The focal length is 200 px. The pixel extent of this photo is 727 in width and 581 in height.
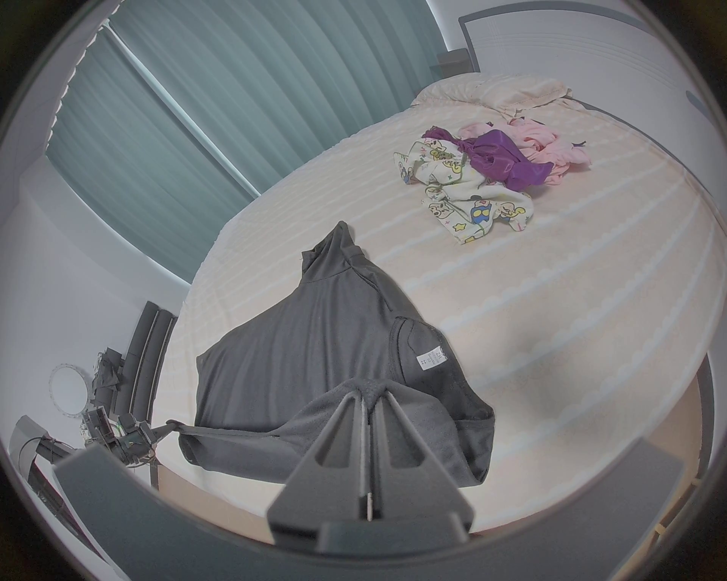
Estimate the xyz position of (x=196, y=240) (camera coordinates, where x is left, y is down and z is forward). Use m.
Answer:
(1.692, -0.508, 1.585)

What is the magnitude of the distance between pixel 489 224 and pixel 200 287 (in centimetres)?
112.2

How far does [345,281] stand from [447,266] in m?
0.170

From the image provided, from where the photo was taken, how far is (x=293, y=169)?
1323 mm

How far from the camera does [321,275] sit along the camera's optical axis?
1.241 feet

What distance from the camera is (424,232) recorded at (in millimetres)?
324

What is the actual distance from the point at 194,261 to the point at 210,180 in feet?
3.405

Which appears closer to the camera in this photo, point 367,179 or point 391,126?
point 367,179

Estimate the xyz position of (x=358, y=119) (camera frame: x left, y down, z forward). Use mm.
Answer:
(32, -1210, 1110)

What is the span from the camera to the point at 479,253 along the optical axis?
0.845 feet

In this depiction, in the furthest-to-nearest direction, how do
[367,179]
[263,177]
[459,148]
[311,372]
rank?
[263,177]
[367,179]
[459,148]
[311,372]

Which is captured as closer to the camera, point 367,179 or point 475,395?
point 475,395

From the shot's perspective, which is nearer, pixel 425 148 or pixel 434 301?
pixel 434 301

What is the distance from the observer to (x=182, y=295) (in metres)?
1.845

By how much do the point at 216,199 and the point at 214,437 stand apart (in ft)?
5.926

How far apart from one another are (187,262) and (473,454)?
2696mm

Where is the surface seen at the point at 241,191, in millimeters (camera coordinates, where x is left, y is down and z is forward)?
(1002, -817, 1351)

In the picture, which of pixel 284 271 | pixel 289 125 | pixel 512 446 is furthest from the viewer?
pixel 289 125

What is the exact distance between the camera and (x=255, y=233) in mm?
736

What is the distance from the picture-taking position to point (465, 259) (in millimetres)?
264

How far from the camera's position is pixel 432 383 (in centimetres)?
19.9

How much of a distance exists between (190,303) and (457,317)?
3.634 ft

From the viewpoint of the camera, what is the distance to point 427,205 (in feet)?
1.132
